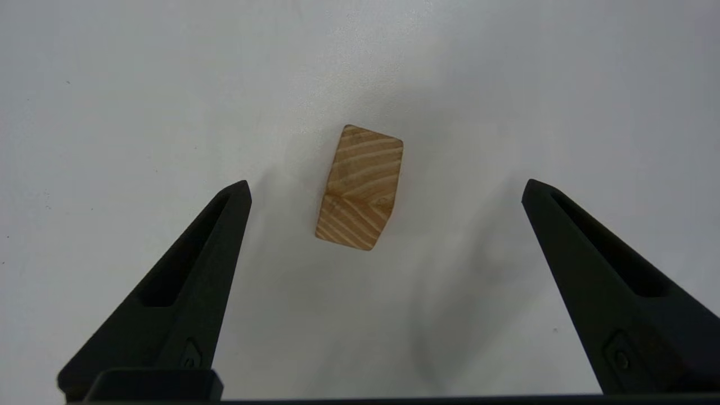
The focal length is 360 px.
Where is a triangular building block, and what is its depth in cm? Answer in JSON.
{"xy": [360, 187], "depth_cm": 12.9}
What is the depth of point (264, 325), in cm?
16.1
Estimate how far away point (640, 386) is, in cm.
7.2
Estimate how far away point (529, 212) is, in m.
0.122
